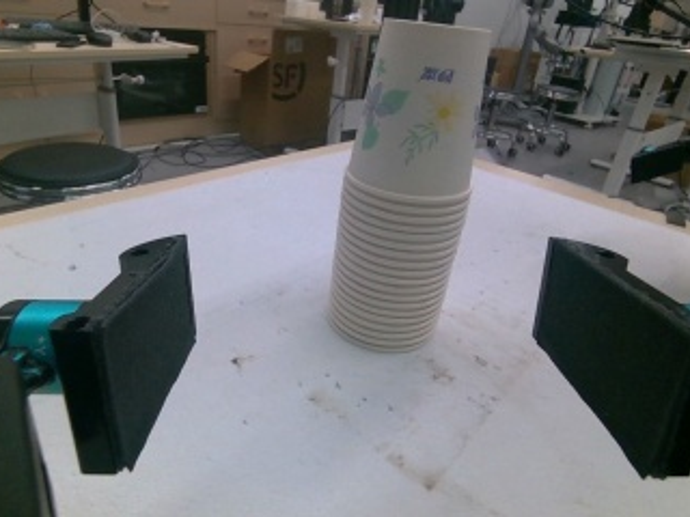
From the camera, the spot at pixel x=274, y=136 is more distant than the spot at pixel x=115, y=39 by 1.21 m.
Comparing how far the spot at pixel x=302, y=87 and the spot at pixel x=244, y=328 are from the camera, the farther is the spot at pixel x=302, y=87.
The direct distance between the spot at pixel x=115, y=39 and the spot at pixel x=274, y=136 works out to 1.26 m.
